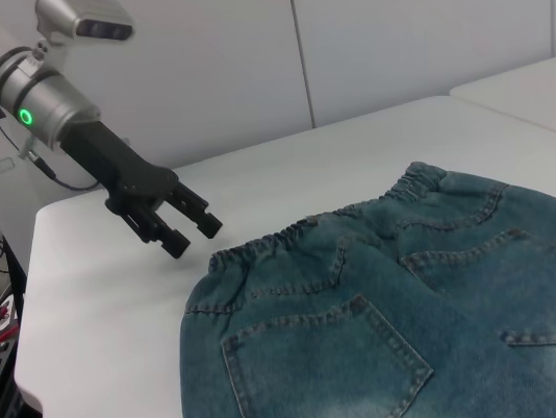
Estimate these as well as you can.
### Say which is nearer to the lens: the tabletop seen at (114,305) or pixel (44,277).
The tabletop seen at (114,305).

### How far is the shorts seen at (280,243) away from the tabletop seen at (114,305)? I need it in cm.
16.0 cm.

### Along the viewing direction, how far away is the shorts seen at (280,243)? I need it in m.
0.586 m.

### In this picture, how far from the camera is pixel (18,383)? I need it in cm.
48.3 cm.

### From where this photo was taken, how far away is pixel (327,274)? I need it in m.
0.524 m.

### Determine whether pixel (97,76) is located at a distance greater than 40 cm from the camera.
Yes.

